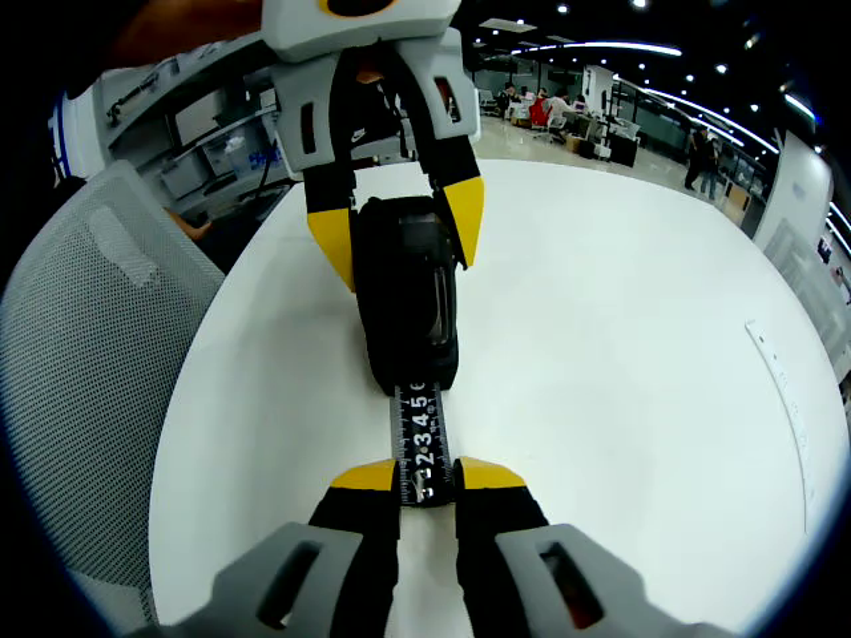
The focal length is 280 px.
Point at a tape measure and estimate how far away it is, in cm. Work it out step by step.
Location: (420, 445)
Opposite edges: (394, 449), (446, 441)
Span in the image = sqrt((446 - 394)^2 + (449 - 441)^2) = 53 px
True span: about 2.4 cm
Depth = focal length * true span / span in the image = 280 * 2.4 / 53 = 12.7 cm
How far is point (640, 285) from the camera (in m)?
0.208
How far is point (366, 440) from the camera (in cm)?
13.5
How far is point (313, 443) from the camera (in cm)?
13.3
